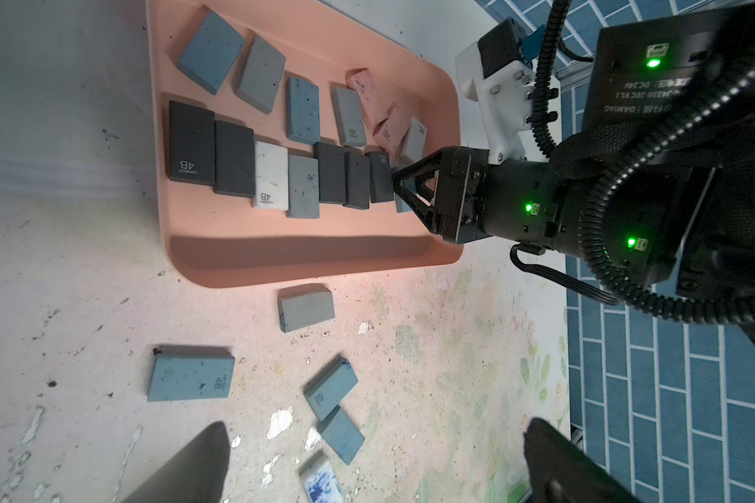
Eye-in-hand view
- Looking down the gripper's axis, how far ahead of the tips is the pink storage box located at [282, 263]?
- 14.5 cm
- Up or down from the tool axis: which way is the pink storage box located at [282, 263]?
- Down
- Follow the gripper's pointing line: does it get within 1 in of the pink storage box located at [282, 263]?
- No
